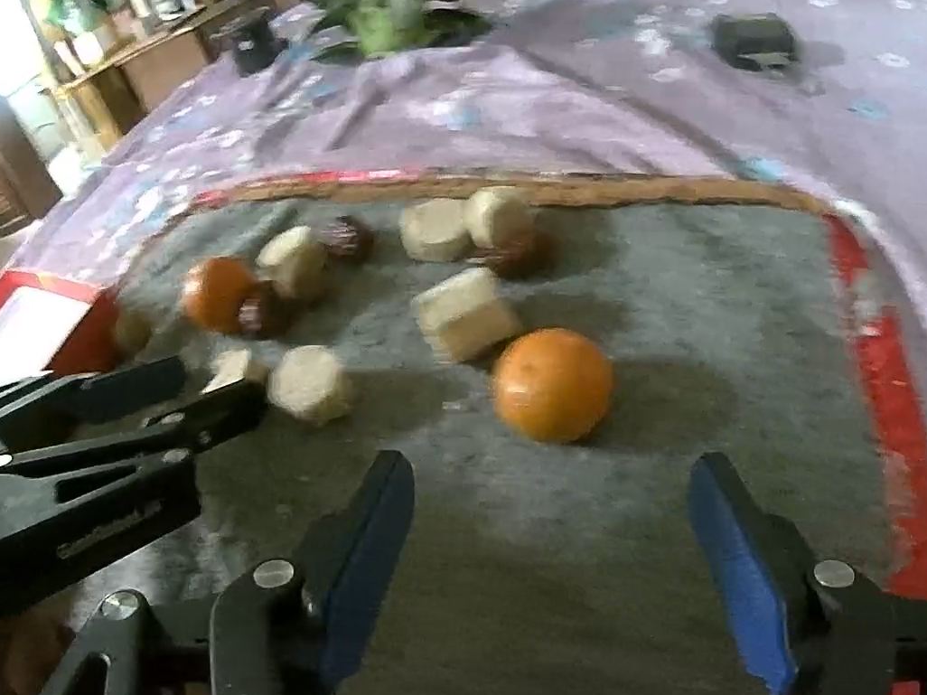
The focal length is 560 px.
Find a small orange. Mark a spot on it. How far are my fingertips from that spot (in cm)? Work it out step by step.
Where the fingertips would meet: at (545, 476), depth ≈ 12.9 cm
Small orange: at (554, 386), depth ≈ 15.0 cm
Ahead = object depth − fingertip depth = 15.0 − 12.9 = 2.1 cm
Right of the fingertips ≈ 0.3 cm
Down from the fingertips ≈ -1.9 cm
Total distance = √(ahead² + right² + down²) = √(2.1² + 0.3² + (-1.9)²) = 2.8 cm
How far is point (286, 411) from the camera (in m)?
0.191
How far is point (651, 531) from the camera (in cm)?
14.2
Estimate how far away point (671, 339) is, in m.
0.179
